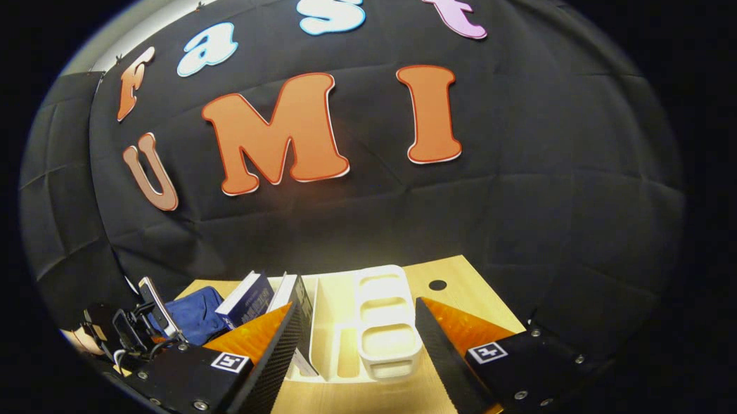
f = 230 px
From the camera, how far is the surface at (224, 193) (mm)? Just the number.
541
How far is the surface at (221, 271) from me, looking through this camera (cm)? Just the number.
65.3
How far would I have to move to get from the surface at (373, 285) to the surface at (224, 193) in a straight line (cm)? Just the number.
48.4
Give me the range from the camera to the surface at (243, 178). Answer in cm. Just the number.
53.0
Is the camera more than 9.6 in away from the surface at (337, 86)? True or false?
True.
